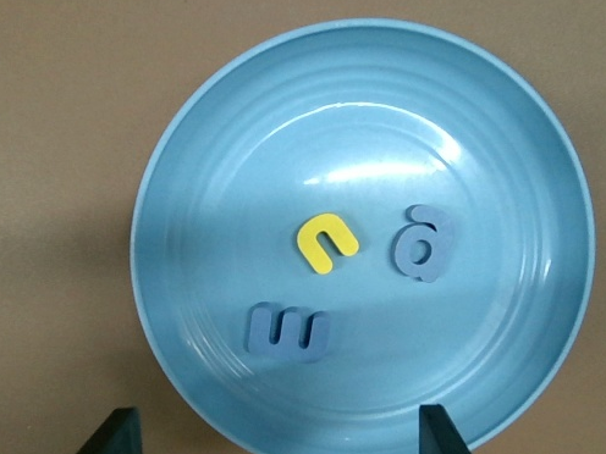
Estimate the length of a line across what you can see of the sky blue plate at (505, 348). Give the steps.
Actual size ≈ 19.5 cm
Edges: (145, 334), (578, 161)
Apparent size = √((578 - 145)² + (334 - 161)²) = 466 px
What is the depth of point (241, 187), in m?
0.21
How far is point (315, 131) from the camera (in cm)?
21.2
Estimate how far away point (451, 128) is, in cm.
21.1
